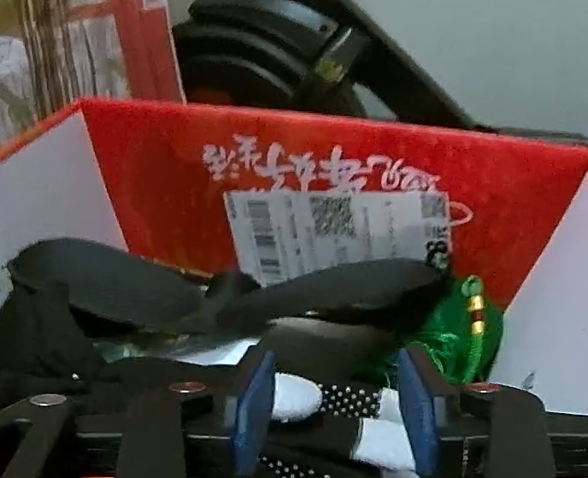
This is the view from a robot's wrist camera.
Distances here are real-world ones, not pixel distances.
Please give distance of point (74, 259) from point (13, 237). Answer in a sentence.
Between point (74, 259) and point (13, 237), the distance is 3.8 cm.
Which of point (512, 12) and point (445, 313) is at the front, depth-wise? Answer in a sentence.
Comparing how far point (512, 12) and point (445, 313) are from the camera, the nearer is point (445, 313).
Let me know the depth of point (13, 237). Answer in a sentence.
Point (13, 237) appears at a camera distance of 33.2 cm.
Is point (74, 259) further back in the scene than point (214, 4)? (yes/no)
No.
